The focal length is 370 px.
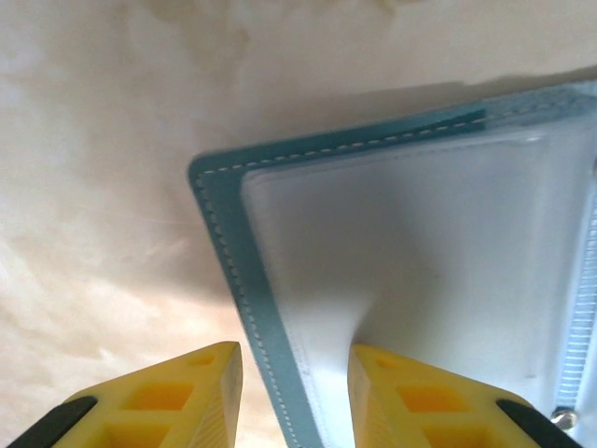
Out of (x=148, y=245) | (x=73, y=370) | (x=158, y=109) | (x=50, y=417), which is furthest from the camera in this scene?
(x=73, y=370)

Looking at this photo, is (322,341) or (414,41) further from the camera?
(322,341)

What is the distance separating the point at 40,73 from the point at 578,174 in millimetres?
115

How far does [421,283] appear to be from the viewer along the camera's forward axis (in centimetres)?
8.8

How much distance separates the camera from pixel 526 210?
74 millimetres

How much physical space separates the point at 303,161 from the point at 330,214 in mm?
14

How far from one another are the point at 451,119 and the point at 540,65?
0.016 metres

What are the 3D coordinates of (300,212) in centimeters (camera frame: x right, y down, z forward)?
(0.2, -0.3, 8.5)

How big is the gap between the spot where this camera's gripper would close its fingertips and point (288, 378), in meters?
0.024

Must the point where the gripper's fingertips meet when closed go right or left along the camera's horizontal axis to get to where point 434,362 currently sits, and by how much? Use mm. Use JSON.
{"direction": "right", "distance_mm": 38}

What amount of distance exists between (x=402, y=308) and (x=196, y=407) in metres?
0.055

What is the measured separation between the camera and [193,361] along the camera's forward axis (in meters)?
0.079

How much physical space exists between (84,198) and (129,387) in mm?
55

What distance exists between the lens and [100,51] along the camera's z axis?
7.7 centimetres

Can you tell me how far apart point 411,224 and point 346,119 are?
0.027 m

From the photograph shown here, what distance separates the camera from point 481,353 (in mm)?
95

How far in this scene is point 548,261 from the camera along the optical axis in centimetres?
7.9

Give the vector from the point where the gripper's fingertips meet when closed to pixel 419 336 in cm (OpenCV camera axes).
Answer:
(3.3, -0.5, 0.3)

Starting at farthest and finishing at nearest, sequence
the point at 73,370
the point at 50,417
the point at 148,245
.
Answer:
the point at 73,370, the point at 148,245, the point at 50,417

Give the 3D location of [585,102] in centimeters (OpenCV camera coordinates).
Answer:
(5.1, -2.2, 6.3)

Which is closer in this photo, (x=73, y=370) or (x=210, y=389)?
(x=210, y=389)

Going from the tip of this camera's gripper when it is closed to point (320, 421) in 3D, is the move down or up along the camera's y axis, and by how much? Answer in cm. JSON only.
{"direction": "down", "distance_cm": 3.1}

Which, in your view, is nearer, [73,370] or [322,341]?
[322,341]

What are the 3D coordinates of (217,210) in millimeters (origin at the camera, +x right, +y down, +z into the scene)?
(-18, -4, 89)

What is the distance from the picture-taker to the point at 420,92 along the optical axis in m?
0.069

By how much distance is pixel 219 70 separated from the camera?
0.074m

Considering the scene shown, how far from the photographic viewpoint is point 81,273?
11.3cm
